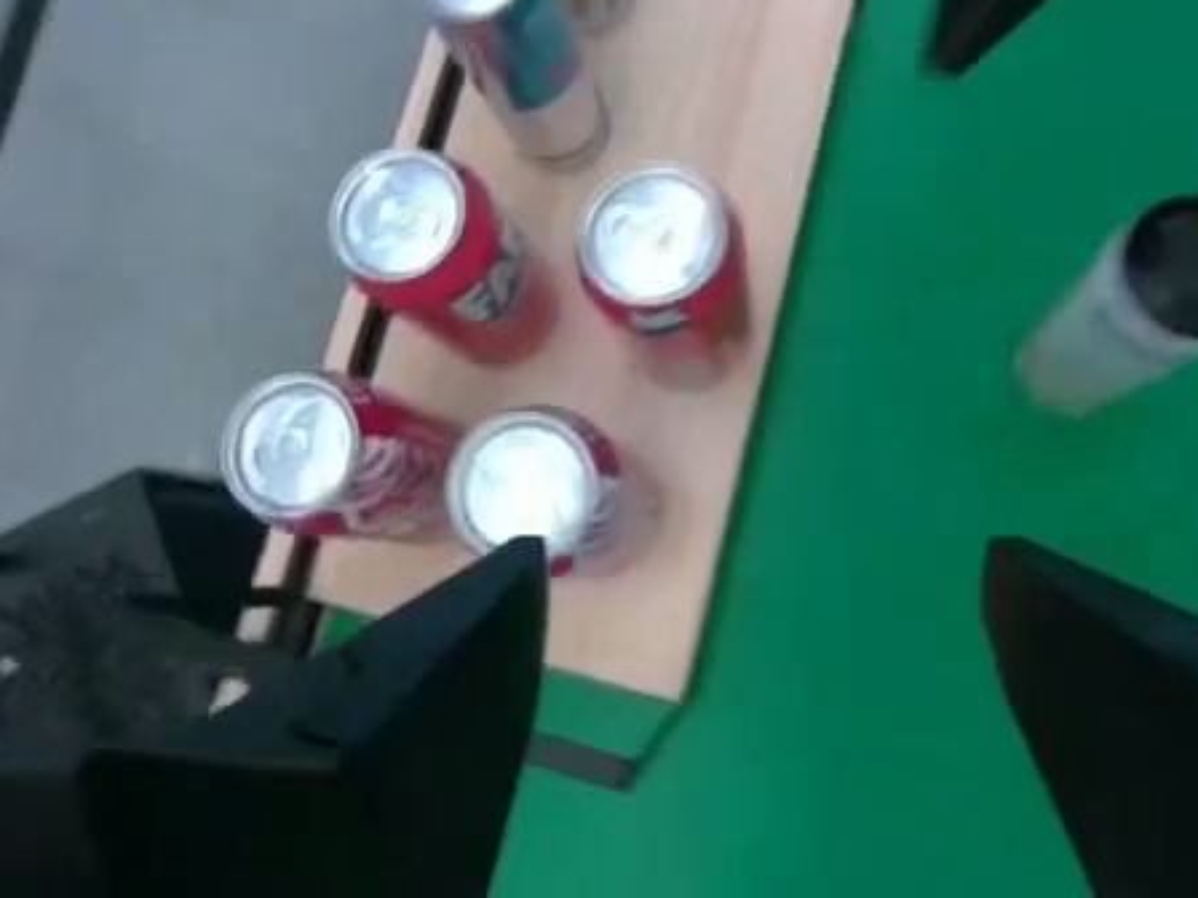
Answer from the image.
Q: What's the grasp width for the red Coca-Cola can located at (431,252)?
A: 5.7 cm
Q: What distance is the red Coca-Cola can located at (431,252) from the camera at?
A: 32.1 cm
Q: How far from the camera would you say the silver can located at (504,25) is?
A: 33.2 cm
